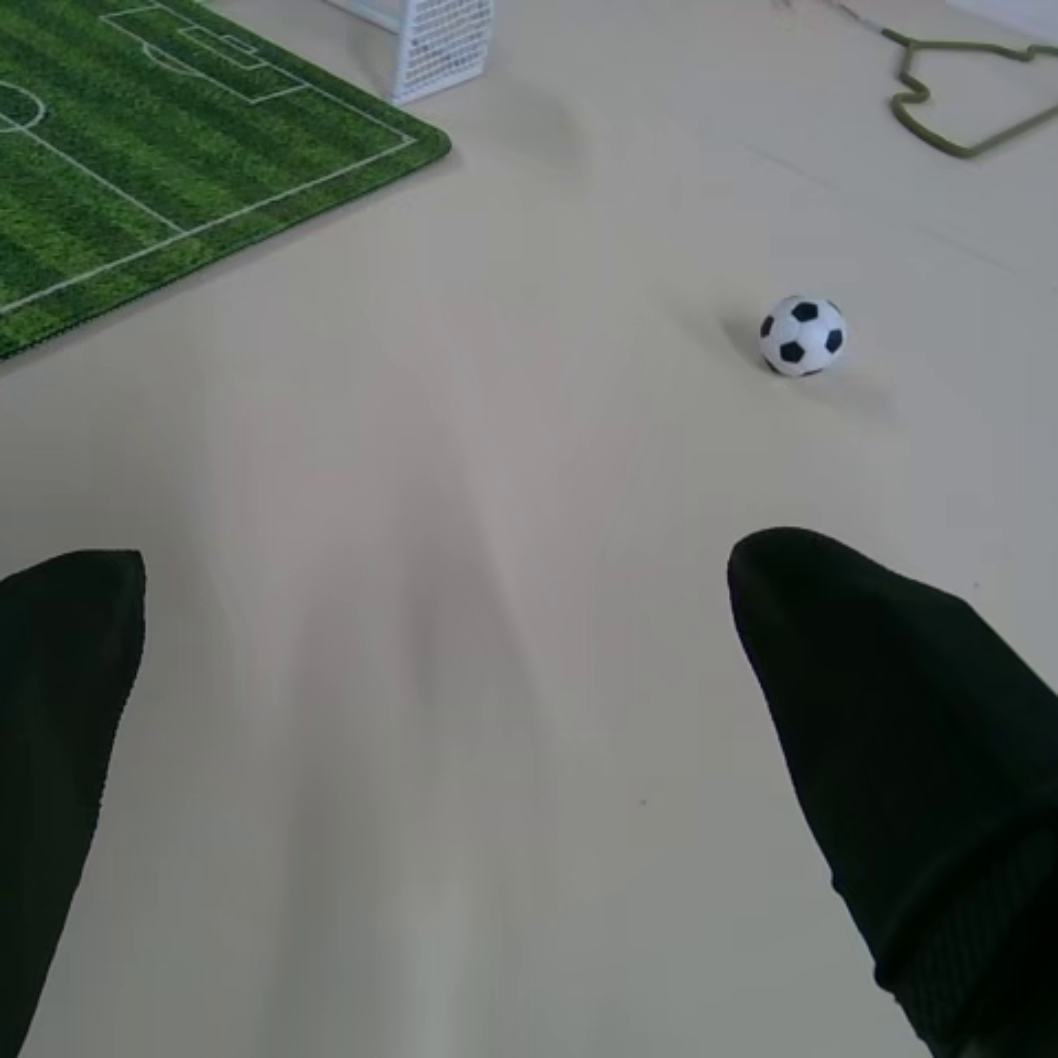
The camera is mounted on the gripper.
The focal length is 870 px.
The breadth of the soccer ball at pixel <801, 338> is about 2.5 centimeters.
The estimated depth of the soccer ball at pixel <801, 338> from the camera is 25.0 centimeters.
